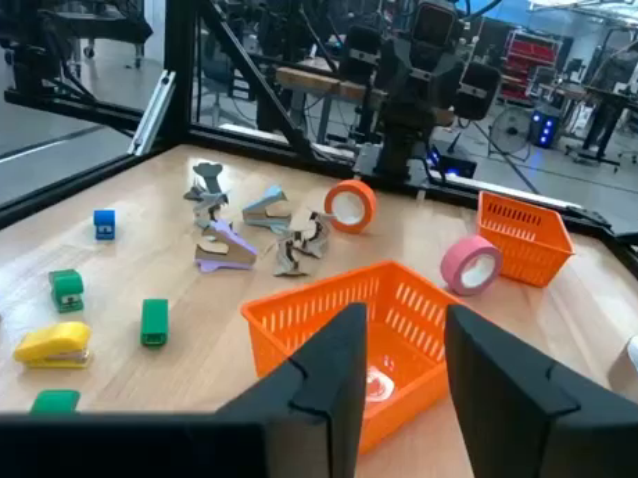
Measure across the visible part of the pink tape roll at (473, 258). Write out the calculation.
Real span ≈ 5.9 cm
Edges: (451, 246), (489, 284)
Apparent span = √((489 - 451)² + (284 - 246)²) = 54 px
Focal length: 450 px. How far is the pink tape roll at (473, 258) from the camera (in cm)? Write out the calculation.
Distance = focal length × real span / apparent span = 450 × 5.9 / 54 = 49.2 cm
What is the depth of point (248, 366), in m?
0.317
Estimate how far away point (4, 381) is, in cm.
26.2
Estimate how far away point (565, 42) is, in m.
3.678
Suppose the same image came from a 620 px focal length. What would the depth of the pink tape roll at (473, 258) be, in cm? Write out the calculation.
Distance = focal length × real span / apparent span = 620 × 5.9 / 54 = 67.7 cm
